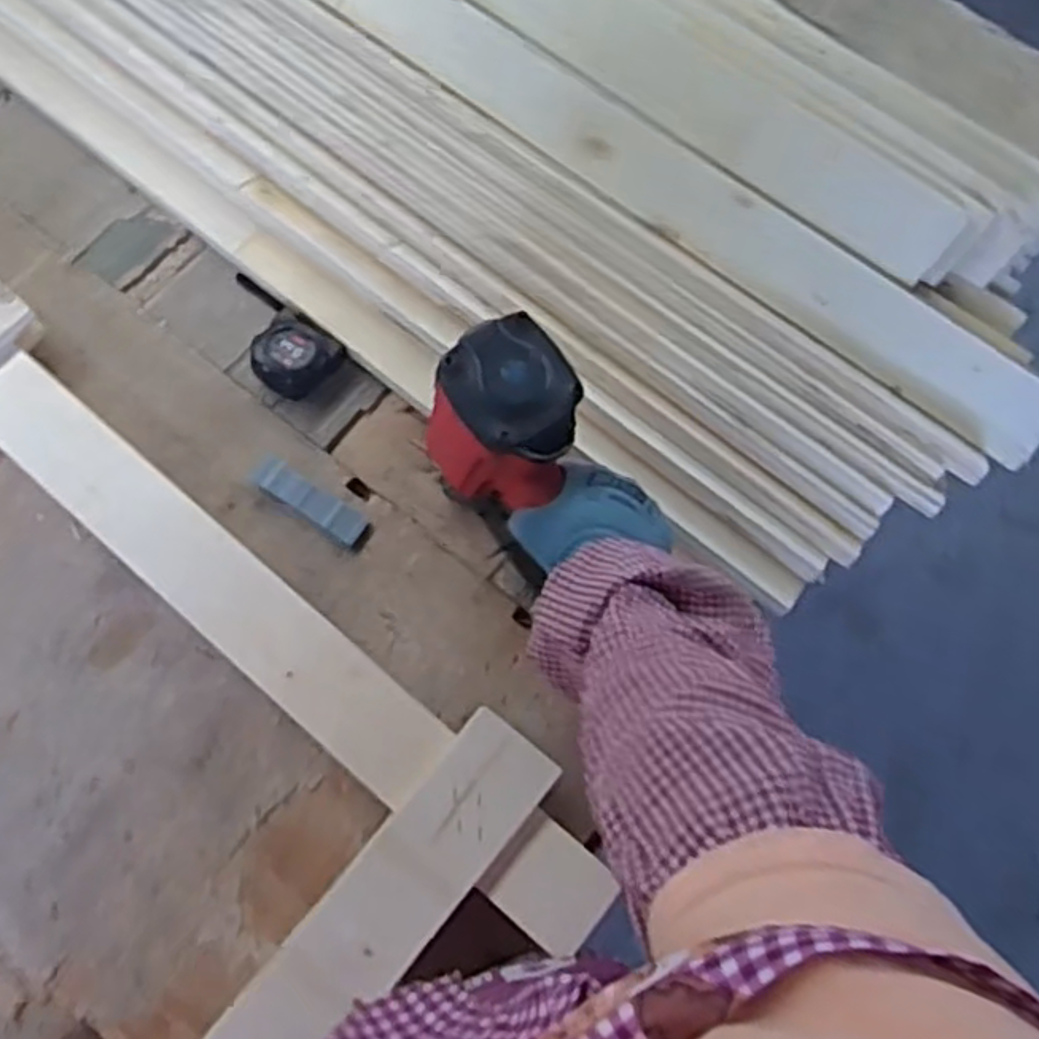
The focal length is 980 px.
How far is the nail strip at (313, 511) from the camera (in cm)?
82.4
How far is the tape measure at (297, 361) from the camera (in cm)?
85.2
